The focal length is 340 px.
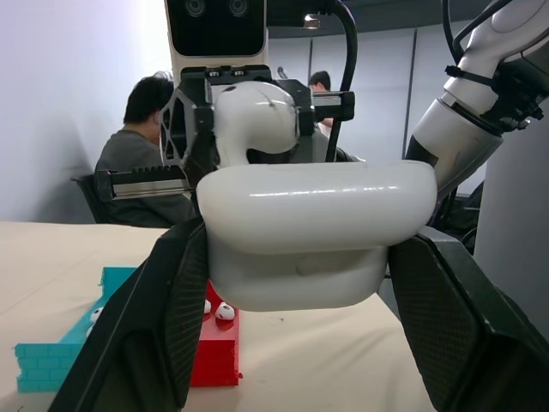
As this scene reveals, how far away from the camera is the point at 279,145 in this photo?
10.8cm

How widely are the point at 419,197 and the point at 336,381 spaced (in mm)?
257

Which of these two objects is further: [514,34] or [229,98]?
[514,34]

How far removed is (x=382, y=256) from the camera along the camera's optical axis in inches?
3.49

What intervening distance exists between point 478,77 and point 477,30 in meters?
0.039

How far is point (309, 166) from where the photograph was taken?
3.14 inches

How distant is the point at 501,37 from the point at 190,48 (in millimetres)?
240

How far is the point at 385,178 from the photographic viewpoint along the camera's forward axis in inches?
2.96

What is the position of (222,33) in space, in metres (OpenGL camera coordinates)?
(-0.021, 0.073, -0.142)

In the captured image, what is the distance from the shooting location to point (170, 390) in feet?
0.213

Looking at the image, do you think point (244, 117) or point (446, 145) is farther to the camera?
point (446, 145)

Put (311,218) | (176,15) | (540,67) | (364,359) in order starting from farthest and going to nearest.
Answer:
(364,359), (540,67), (176,15), (311,218)

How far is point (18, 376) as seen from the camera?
240 millimetres

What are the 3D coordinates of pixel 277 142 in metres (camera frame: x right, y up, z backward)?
(0.002, 0.020, -0.107)

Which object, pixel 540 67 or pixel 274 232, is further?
pixel 540 67

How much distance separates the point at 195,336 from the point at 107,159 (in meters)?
1.006

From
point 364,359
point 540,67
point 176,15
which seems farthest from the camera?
point 364,359

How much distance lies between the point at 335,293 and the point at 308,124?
5.4 cm

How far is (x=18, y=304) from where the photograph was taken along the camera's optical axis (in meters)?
0.369

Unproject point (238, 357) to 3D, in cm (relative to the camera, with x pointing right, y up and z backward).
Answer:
(-2.9, -12.8, -28.7)

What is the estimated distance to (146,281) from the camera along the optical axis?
66mm

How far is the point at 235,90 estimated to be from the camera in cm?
11.2

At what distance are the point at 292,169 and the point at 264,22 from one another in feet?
0.318
